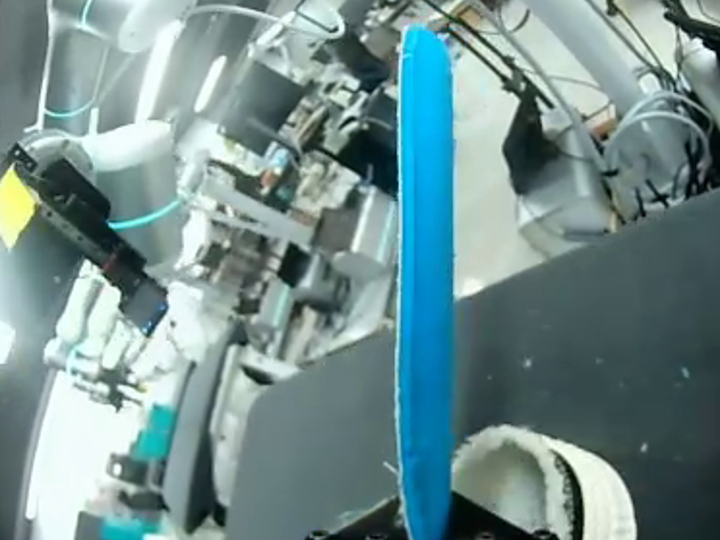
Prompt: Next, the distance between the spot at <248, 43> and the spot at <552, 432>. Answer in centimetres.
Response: 596.5 centimetres

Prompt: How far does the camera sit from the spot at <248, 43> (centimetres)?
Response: 488.3 centimetres

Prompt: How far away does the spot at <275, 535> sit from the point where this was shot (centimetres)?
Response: 37.3 centimetres

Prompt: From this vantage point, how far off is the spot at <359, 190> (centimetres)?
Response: 220.2 centimetres

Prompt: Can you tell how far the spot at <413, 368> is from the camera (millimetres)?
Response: 75 millimetres

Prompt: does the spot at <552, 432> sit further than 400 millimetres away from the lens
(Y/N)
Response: N

